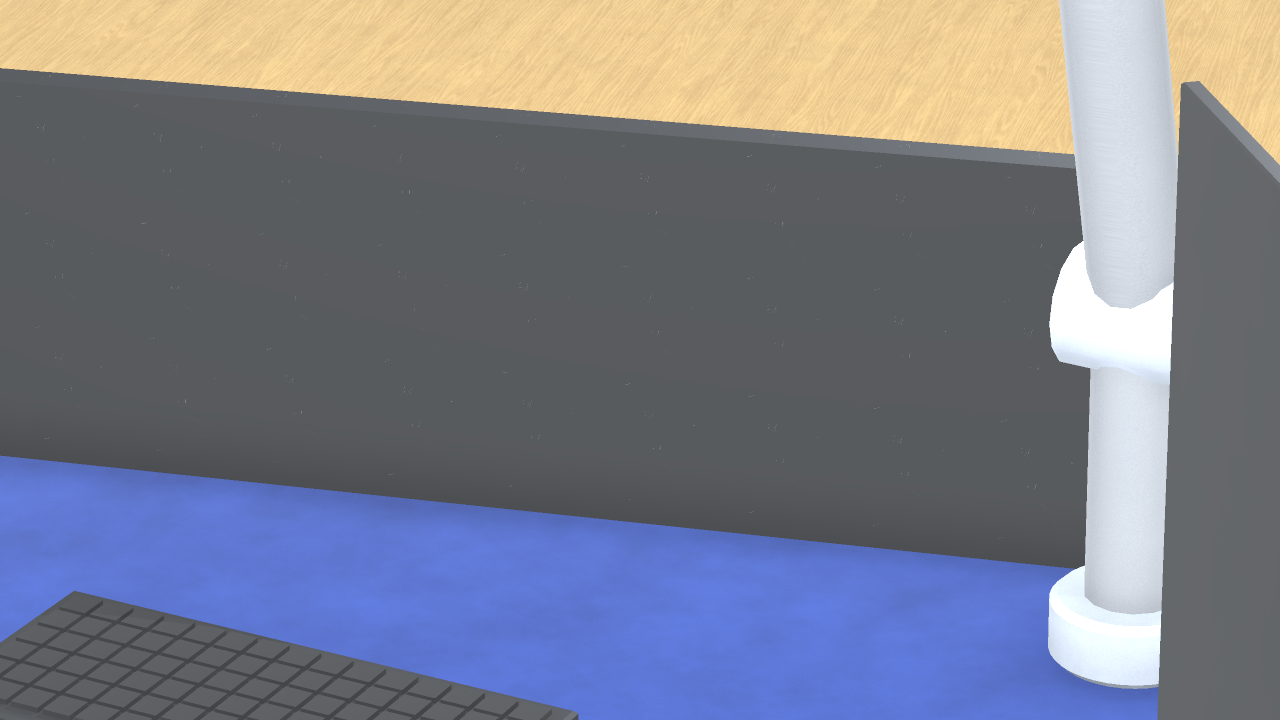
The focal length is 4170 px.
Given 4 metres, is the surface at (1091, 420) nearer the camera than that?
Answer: Yes.
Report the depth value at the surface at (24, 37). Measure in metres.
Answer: 5.3 metres.
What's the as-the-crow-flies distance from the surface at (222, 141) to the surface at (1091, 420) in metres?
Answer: 0.5 metres.
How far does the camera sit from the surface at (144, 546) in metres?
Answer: 2.3 metres.
